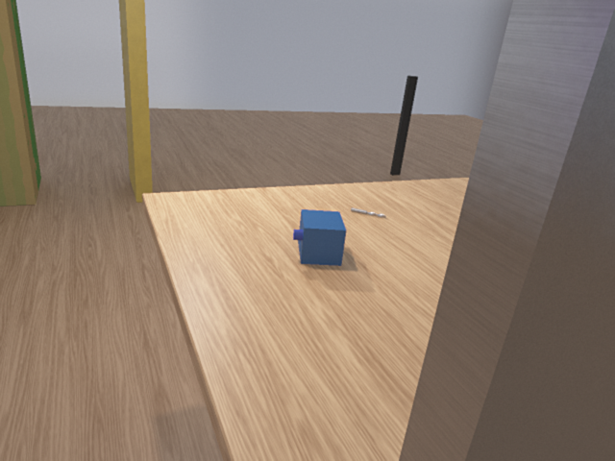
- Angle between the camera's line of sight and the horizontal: 24 degrees
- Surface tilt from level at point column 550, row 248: 90 degrees
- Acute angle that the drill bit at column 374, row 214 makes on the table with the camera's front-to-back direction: 74 degrees
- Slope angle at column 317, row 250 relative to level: 90 degrees
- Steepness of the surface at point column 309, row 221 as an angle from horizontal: 0 degrees
